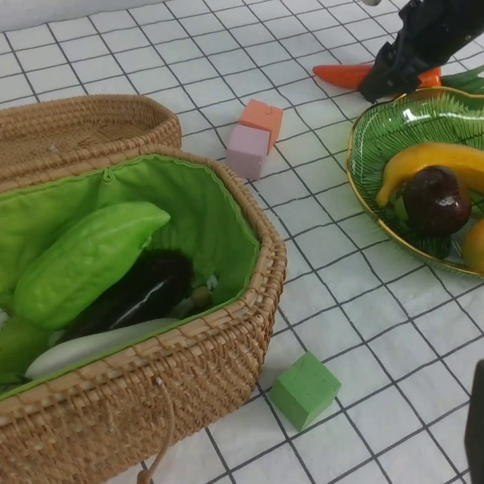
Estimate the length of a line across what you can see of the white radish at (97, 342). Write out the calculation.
Physical size ≈ 9.5 cm
Edges: (27, 370), (166, 317)
Apparent size = √((166 − 27)² + (370 − 317)²) = 149 px
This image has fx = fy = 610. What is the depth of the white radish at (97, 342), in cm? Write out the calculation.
Distance = focal length × physical size ÷ apparent size = 610 × 9.5 ÷ 149 = 38.9 cm
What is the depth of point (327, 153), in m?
0.647
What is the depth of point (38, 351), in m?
0.436
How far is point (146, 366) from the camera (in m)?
0.335
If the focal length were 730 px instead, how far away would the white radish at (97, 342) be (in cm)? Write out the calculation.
Distance = focal length × physical size ÷ apparent size = 730 × 9.5 ÷ 149 = 46.5 cm
